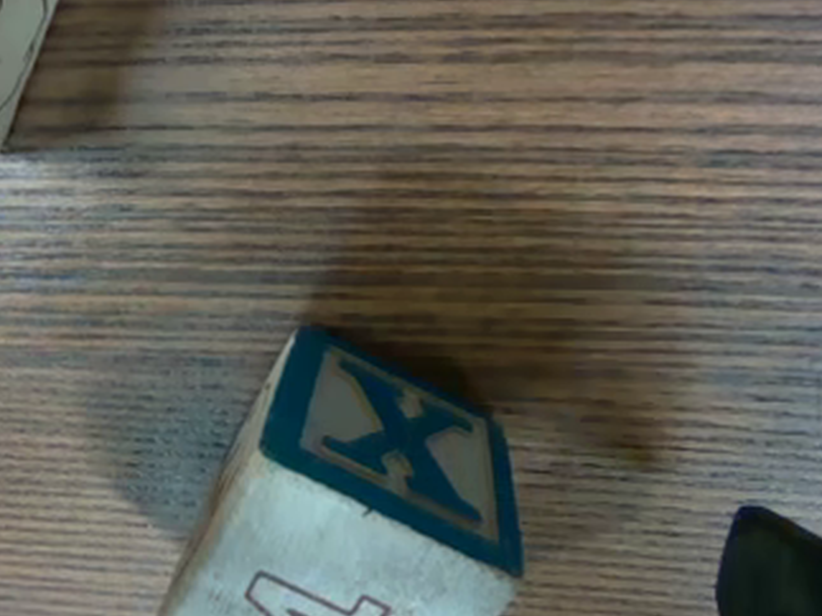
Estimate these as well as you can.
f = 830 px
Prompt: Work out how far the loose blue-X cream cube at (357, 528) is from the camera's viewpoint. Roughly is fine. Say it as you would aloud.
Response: eight centimetres

